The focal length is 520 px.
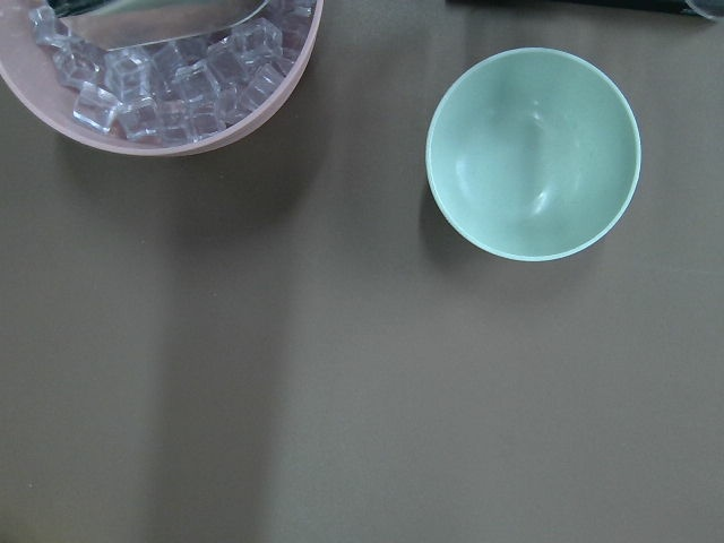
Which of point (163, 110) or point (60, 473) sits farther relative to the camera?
point (60, 473)

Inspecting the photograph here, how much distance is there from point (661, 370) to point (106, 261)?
42.1 cm

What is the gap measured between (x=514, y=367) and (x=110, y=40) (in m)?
0.349

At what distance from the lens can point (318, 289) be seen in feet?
1.281

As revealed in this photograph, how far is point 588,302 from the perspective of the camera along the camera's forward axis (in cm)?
39.0

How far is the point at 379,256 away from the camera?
39.1cm

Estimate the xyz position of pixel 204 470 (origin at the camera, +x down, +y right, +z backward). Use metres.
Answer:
(0.149, -0.119, -0.390)

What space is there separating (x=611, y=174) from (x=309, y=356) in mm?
247

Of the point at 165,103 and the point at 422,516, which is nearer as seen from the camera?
the point at 165,103

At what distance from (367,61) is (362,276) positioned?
0.161 meters

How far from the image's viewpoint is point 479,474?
39.0 centimetres

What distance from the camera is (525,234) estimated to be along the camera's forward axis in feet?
1.211

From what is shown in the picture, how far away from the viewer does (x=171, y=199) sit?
39.1cm

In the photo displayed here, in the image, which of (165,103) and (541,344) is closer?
(165,103)

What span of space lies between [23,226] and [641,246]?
0.462m

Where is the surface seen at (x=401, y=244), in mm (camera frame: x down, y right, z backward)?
(-19, 28, -390)

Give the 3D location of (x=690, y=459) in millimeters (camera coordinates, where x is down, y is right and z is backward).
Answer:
(142, 245, -389)

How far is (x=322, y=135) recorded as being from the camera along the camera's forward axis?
1.282 feet

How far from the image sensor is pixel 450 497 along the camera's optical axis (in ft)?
1.280

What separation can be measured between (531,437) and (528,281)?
4.58 inches

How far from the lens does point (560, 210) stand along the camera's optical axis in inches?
14.77
